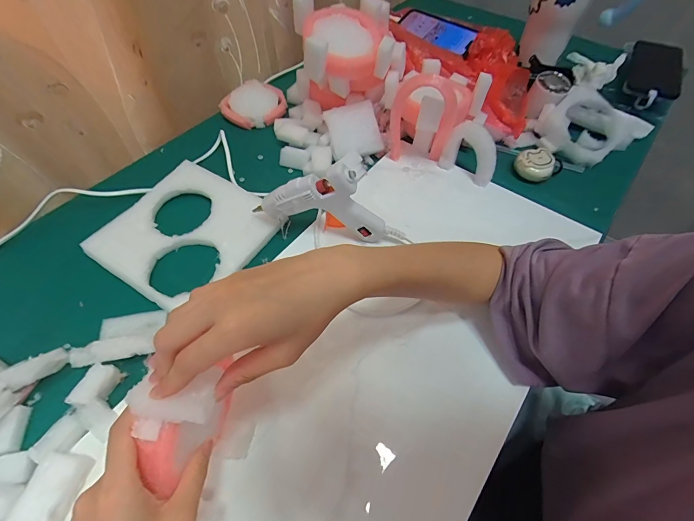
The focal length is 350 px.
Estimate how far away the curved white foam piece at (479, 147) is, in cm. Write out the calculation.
Edges: (471, 120), (447, 169)
Actual size ≈ 7.4 cm
Apparent size = √((471 − 447)² + (169 − 120)²) = 55 px
Depth = focal length × actual size / apparent size = 350 × 7.4 / 55 = 47.1 cm
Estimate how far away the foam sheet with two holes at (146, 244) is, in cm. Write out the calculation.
Edges: (124, 282), (242, 188)
Actual size ≈ 18.8 cm
Apparent size = √((242 − 124)² + (282 − 188)²) = 151 px
Depth = focal length × actual size / apparent size = 350 × 18.8 / 151 = 43.6 cm
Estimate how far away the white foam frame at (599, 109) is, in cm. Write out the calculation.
Edges: (533, 131), (653, 127)
Actual size ≈ 18.4 cm
Apparent size = √((653 − 533)² + (131 − 127)²) = 120 px
Depth = focal length × actual size / apparent size = 350 × 18.4 / 120 = 53.7 cm
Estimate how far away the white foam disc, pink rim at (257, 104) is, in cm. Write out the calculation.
Edges: (219, 104), (287, 104)
Actual size ≈ 11.2 cm
Apparent size = 287 − 219 = 68 px
Depth = focal length × actual size / apparent size = 350 × 11.2 / 68 = 57.6 cm
